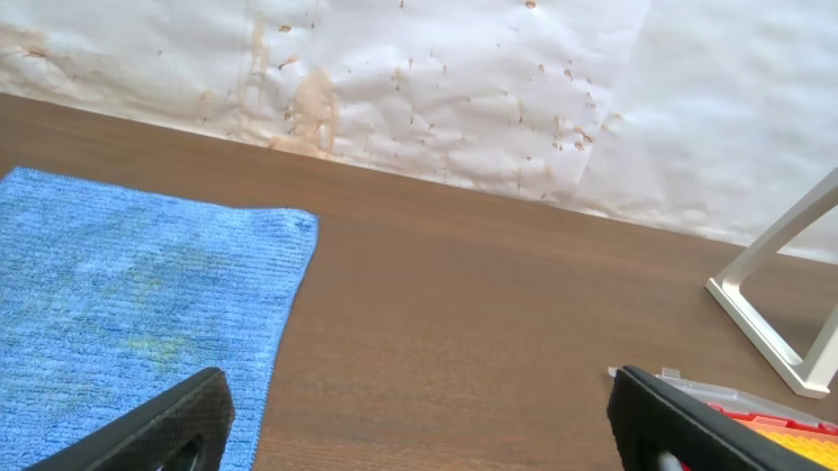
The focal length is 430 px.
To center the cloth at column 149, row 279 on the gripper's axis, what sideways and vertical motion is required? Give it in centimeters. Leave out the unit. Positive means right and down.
(-22.0, 10.6)
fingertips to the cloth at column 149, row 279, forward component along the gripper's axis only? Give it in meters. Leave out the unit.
0.200
